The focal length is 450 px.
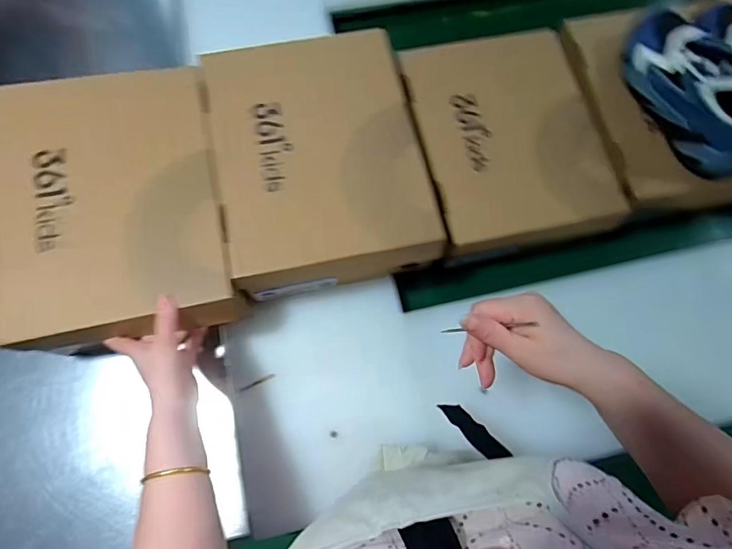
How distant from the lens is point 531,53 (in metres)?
0.67

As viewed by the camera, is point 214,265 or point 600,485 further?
point 214,265

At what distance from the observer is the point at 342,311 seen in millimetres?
628

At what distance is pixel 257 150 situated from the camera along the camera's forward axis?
54.8cm

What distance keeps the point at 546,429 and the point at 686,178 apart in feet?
1.33

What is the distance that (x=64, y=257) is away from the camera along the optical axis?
1.659 ft

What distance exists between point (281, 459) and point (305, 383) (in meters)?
0.10

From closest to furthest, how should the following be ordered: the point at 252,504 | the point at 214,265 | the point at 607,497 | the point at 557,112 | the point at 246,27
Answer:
the point at 607,497 < the point at 214,265 < the point at 252,504 < the point at 557,112 < the point at 246,27

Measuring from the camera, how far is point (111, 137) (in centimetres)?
54.0

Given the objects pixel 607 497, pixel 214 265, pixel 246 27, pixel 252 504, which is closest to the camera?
pixel 607 497

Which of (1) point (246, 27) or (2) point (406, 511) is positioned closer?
(2) point (406, 511)

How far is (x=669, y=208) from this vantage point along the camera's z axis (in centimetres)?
70.1

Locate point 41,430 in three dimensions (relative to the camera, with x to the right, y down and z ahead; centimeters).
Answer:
(-40.1, 19.3, 55.9)

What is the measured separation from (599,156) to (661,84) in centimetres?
13.7

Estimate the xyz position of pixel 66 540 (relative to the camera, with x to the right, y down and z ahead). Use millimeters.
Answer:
(-351, 311, 530)

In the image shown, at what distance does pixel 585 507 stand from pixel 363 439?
351 millimetres

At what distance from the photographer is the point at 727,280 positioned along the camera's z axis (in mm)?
719

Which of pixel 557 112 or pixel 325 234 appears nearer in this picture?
pixel 325 234

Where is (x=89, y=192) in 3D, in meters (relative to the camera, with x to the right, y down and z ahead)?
(-0.321, -0.095, 0.525)

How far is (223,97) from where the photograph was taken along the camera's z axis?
56.8 cm

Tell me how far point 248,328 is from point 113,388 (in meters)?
0.18

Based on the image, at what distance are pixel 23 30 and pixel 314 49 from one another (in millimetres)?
753

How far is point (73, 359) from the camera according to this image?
1.929ft
